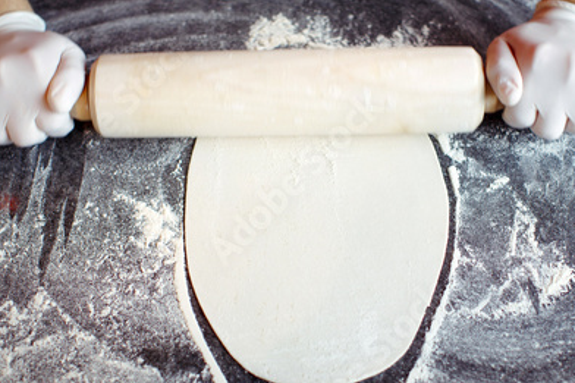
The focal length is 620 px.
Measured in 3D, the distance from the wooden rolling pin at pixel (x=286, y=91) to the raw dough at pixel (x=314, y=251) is 12.9 centimeters.
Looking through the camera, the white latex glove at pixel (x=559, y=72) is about 49.6 centimeters away.
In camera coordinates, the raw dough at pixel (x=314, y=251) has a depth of 48.3 centimeters.
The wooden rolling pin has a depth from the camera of 49.1 centimeters.
